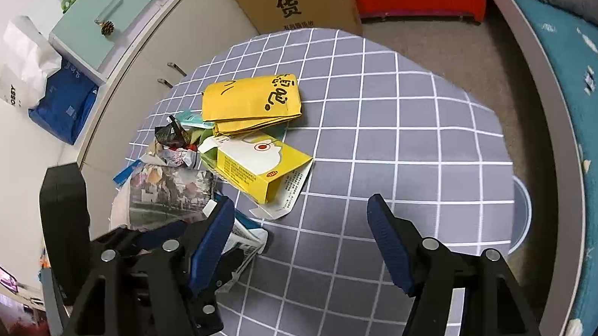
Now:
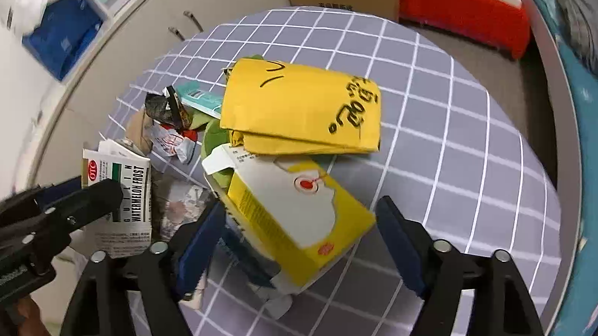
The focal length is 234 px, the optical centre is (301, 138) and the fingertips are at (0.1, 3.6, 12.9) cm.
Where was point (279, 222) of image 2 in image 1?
[243, 166]
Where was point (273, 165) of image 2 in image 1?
[241, 142]
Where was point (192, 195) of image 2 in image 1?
[199, 176]
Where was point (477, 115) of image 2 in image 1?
[388, 72]
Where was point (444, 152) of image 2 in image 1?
[362, 105]
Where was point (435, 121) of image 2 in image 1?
[352, 87]
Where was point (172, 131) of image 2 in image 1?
[179, 149]
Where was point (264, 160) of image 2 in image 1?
[235, 139]
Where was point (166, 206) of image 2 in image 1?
[183, 188]
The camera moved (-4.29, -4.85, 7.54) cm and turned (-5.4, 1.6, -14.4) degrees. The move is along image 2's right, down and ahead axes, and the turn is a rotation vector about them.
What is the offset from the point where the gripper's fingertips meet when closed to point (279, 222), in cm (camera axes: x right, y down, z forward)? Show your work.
Match in image 1: (243, 166)
Lens distortion: small
Corrected for the turn = (243, 166) rotated by (5.4, -1.6, 14.4) degrees = (234, 128)
Parallax in y = 128 − 222 = -94 px
Pixels from centre = 128 − 138 = -10 px
Depth = (focal length × move down − pixels from centre × move ahead) / parallax = (234 × (-4.85) − (-10) × 7.54) / (-94) = (-1134.9 − (-75.4)) / (-94) = -1059.5 / (-94) = 11.3 cm
Right of the camera ≈ -1.1 cm
Down from the camera ≈ 4.2 cm
From the fingertips = (right, down, depth) − fingertips = (-1.1, 4.2, 11.3) − (0.1, 3.6, 12.9) = (-1.2, 0.6, -1.6) cm
Would closing now pinch that exact spot? yes
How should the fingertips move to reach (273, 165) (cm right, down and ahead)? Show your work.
Match in image 1: (241, 142)
Lens distortion: small
Corrected for the turn = (241, 142) rotated by (5.4, -1.6, 14.4) degrees = (237, 104)
Parallax in y = 104 − 165 = -61 px
Pixels from centre = 104 − 138 = -34 px
Depth = (focal length × move down − pixels from centre × move ahead) / parallax = (234 × (-4.85) − (-34) × 7.54) / (-61) = (-1134.9 − (-256.36)) / (-61) = -878.54 / (-61) = 14.4 cm
Right of the camera = (x − centre x) × depth / focal length = (273 − 301) × 14.4 / 234 = -1.7 cm
Down from the camera = (y − centre y) × depth / focal length = (165 − 138) × 14.4 / 234 = 1.7 cm
From the fingertips = (right, down, depth) − fingertips = (-1.7, 1.7, 14.4) − (0.1, 3.6, 12.9) = (-1.8, -1.9, 1.5) cm
Would closing now pinch that exact spot? no
